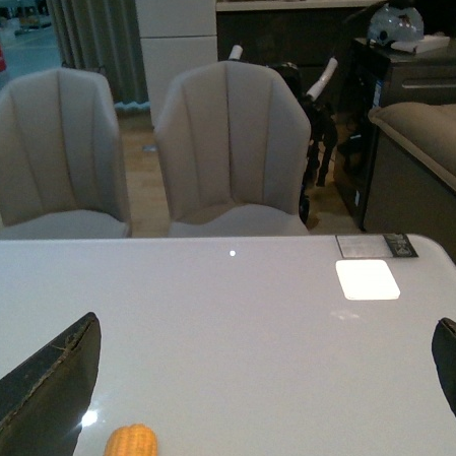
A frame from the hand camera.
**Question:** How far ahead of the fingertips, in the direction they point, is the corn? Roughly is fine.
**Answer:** ~6 inches

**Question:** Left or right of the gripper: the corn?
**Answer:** left

